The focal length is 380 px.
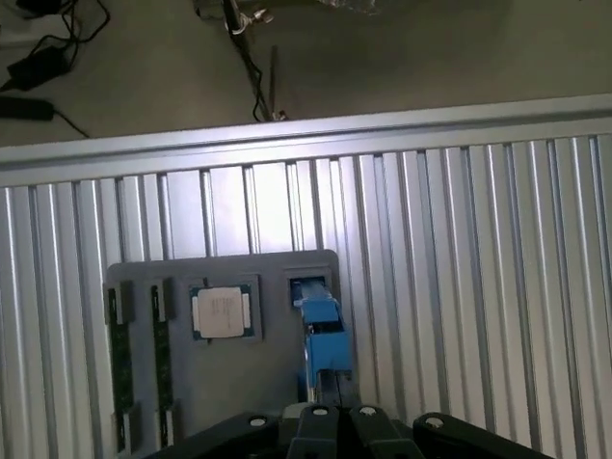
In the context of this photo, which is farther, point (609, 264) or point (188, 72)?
point (188, 72)

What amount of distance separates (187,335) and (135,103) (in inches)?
42.55

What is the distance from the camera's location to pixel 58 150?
0.342 metres

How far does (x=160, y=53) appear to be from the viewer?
120.0 cm

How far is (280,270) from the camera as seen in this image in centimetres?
33.6

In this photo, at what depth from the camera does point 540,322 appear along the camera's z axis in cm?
34.1

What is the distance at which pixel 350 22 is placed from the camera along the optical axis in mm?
1200

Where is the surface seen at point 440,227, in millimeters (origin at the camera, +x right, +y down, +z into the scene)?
(122, -2, 344)

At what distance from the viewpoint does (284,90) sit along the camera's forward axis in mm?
1186

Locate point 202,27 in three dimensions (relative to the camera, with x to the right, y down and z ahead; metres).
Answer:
(-0.329, -0.644, 1.206)

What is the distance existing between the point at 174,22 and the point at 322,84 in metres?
0.514

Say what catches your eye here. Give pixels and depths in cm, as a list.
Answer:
- tray [277, 403]: 33.1 cm
- small square silver chip [223, 312]: 31.9 cm
- disk [319, 331]: 18.4 cm
- slatted aluminium table [460, 286]: 34.2 cm

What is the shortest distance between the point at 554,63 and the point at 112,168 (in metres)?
1.367

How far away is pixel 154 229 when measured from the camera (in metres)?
0.342

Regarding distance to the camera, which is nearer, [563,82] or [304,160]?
[304,160]

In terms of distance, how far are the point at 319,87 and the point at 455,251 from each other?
0.966 metres

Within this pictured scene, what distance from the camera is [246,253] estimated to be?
13.43 inches
